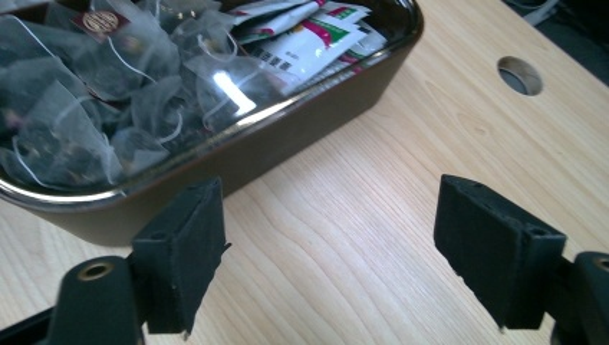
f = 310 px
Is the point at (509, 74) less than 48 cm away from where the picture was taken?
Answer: yes
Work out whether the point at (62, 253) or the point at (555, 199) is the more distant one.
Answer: point at (555, 199)
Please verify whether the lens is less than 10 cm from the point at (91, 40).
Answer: no
